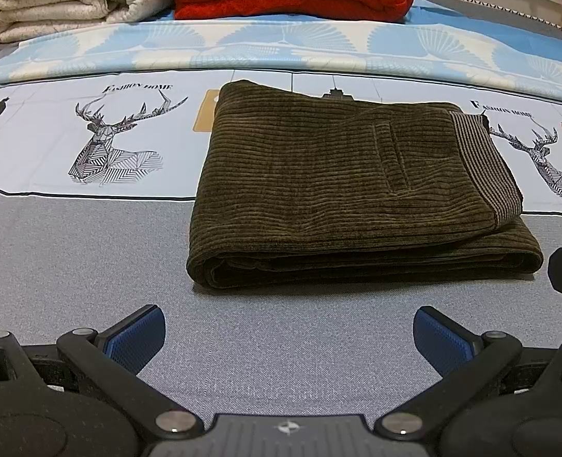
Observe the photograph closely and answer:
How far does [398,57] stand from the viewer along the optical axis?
67.9 centimetres

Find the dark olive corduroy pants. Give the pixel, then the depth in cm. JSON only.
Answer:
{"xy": [353, 186], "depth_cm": 33.4}

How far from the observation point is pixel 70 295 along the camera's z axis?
0.304m

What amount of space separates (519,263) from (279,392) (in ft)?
0.811

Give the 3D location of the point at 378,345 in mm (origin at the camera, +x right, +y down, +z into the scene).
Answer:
(75, 91, 281)

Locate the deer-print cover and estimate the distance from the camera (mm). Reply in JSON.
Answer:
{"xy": [116, 145], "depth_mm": 458}

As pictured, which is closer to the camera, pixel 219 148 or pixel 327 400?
pixel 327 400

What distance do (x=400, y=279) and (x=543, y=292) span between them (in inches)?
6.02

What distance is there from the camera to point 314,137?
0.388 metres

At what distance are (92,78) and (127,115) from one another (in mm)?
189

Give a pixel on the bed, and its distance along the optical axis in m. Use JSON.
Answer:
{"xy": [43, 264], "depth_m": 0.325}

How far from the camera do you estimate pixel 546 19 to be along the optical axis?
1.089 metres

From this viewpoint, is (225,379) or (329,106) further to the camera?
(329,106)

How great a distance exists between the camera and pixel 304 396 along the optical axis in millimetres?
255

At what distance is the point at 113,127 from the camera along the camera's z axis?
485 millimetres

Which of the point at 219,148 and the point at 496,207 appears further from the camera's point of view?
the point at 219,148

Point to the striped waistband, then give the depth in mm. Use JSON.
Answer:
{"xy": [483, 160], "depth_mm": 336}

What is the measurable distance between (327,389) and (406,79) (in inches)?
21.51

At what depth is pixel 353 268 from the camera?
31.3 cm

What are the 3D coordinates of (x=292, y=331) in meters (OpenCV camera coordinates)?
(0.009, 0.080, 0.291)

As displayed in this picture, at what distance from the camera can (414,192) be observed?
0.319 metres
